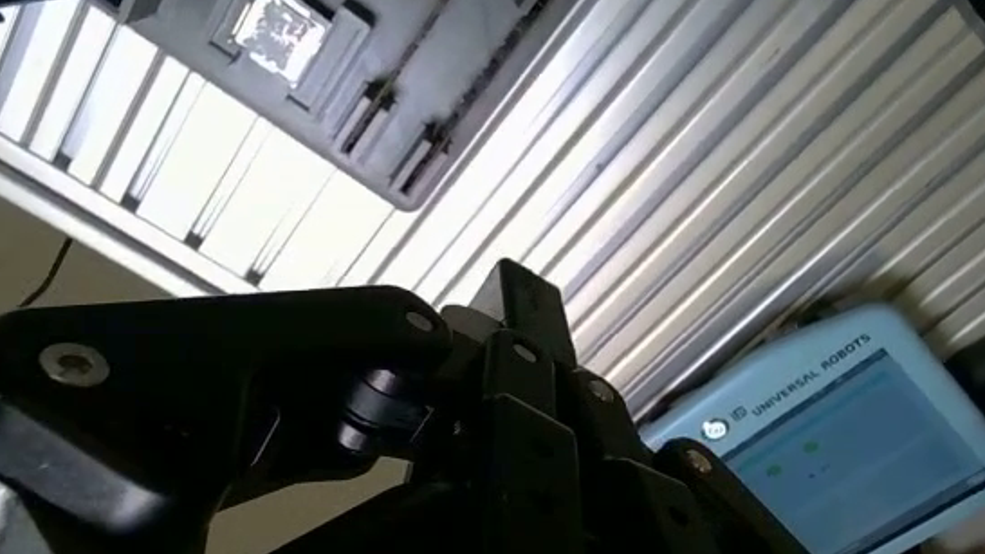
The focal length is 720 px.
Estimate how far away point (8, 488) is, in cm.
7.0
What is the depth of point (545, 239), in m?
0.416
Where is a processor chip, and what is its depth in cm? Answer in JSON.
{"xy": [278, 31], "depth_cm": 33.8}
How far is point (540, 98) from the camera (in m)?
0.373
